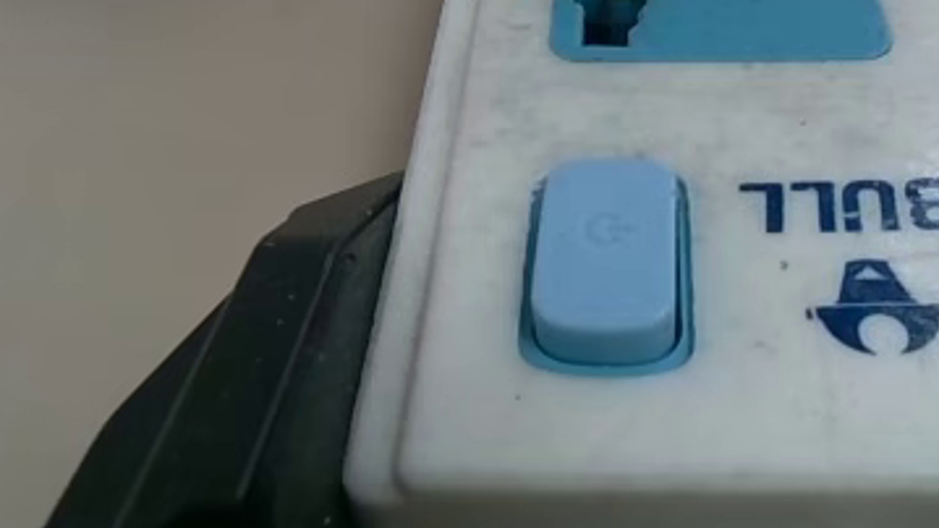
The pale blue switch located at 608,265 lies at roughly 8 centimeters from the camera.
